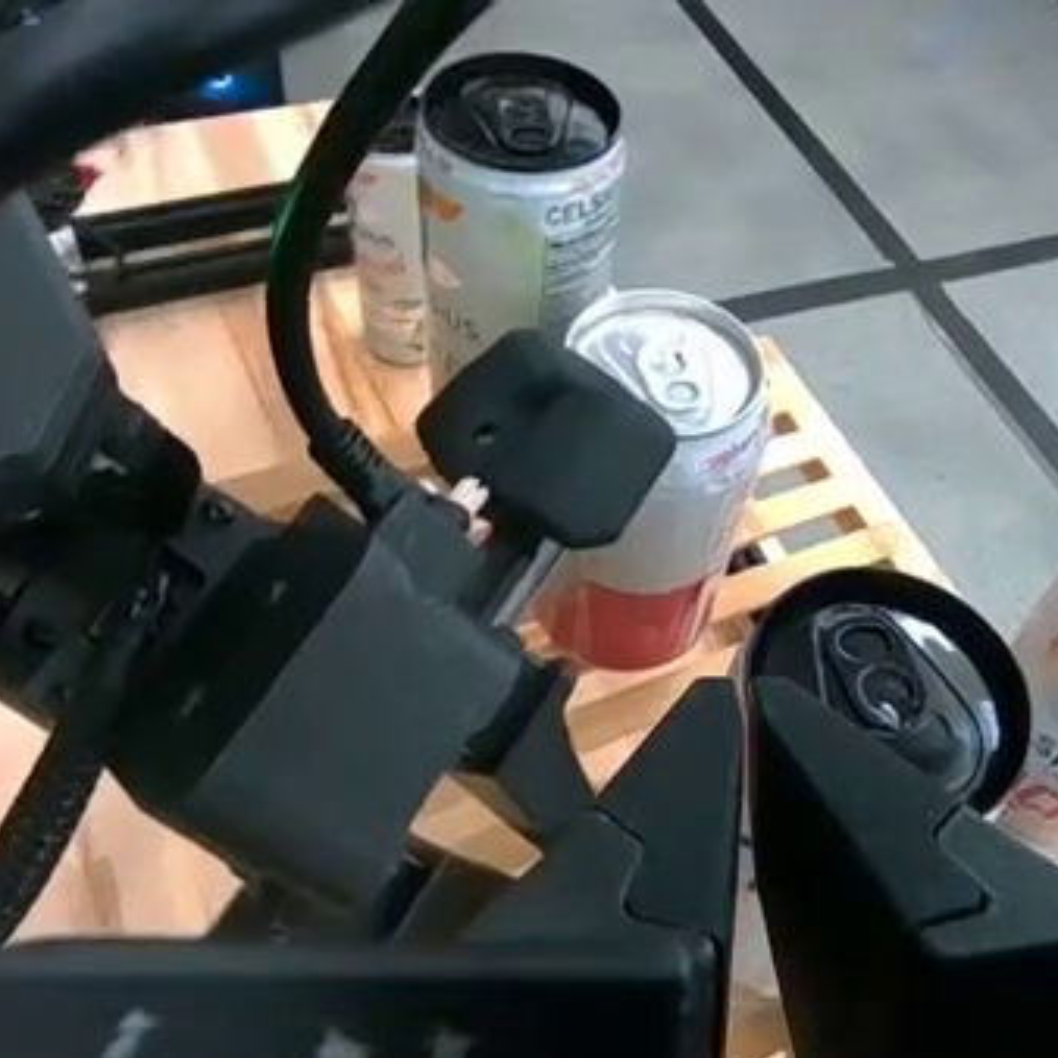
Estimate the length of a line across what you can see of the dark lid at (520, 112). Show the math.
Physical span ≈ 5.2 cm
Opposite edges: (424, 112), (618, 112)
Apparent span = 618 - 424 = 194 px
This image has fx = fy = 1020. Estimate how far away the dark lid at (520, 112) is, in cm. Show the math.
Distance = focal length * physical span / apparent span = 1020 * 5.2 / 194 = 27.3 cm
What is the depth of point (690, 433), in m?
0.261
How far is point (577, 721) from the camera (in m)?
0.339
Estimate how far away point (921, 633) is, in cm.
19.9
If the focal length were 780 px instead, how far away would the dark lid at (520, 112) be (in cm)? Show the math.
Distance = focal length * physical span / apparent span = 780 * 5.2 / 194 = 20.9 cm
